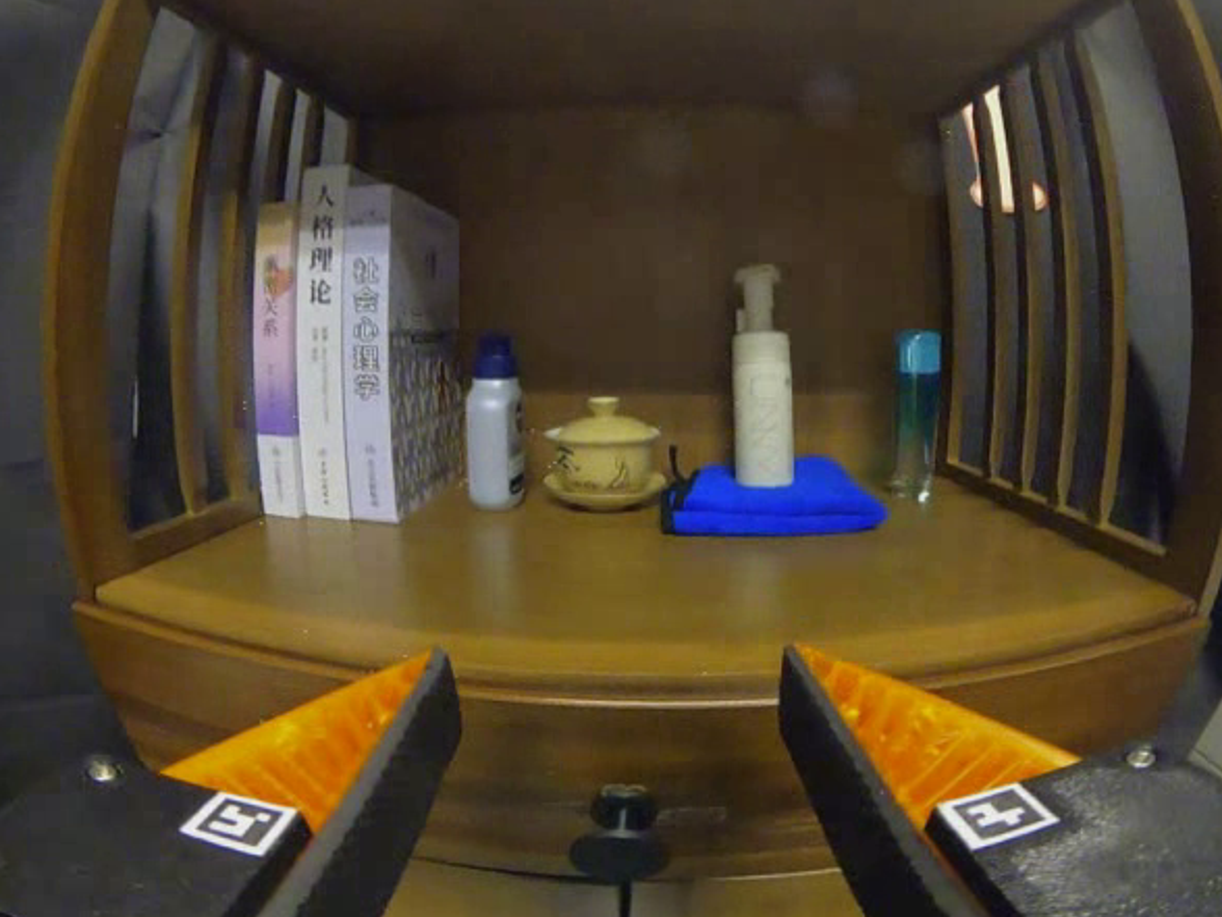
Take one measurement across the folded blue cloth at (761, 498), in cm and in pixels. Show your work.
Real size ≈ 13.3 cm
Opposite edges: (662, 505), (864, 491)
Size in the image = sqrt((864 - 662)^2 + (505 - 491)^2) = 202 px
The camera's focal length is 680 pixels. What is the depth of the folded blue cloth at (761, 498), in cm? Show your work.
Distance from the camera = focal length * real size / size in the image = 680 * 13.3 / 202 = 44.8 cm
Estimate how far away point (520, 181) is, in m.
0.56
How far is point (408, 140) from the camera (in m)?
0.56
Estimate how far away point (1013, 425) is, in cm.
43.2
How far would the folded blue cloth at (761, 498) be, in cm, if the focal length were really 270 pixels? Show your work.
Distance from the camera = focal length * real size / size in the image = 270 * 13.3 / 202 = 17.8 cm
